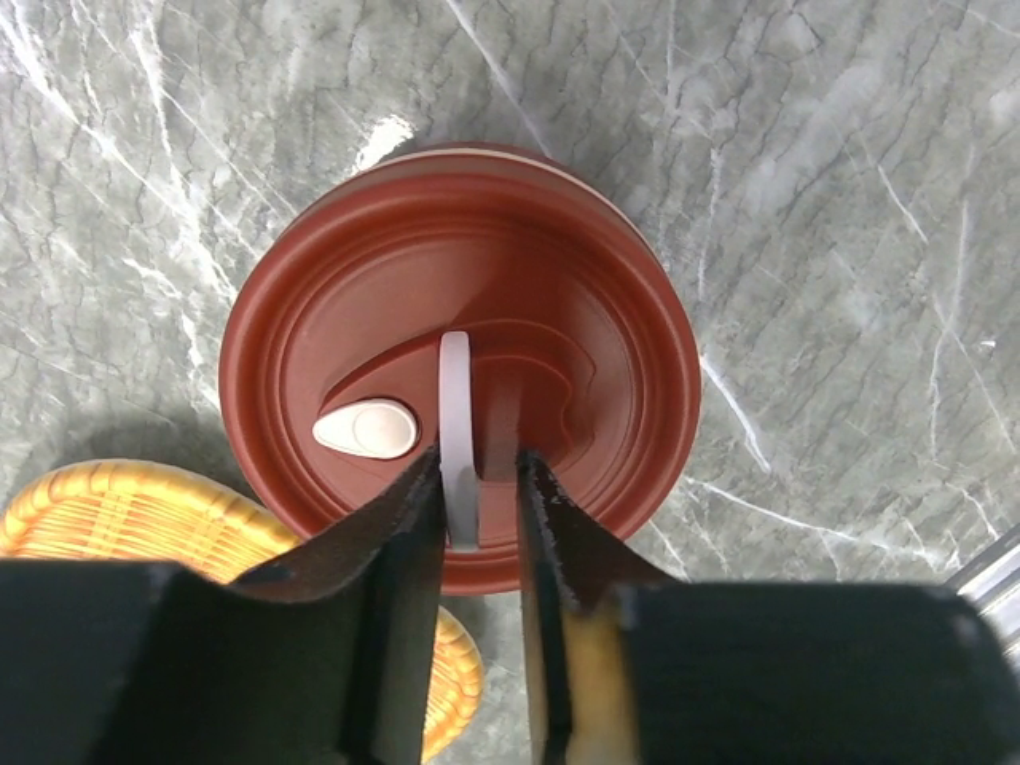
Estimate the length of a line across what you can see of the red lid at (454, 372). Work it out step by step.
True span: about 11.0 cm
Endpoints: (245, 470), (664, 275)
Span in pixels = sqrt((664 - 245)^2 + (470 - 275)^2) = 462 px
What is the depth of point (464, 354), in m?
0.132
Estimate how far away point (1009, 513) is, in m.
0.244
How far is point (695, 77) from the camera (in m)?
0.175
